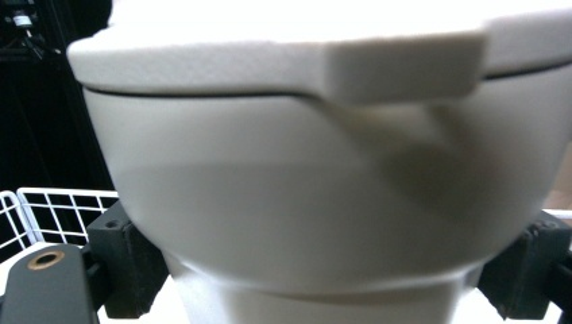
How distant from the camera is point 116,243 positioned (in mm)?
69

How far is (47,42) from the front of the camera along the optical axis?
37.58 inches

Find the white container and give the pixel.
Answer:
[317, 168]
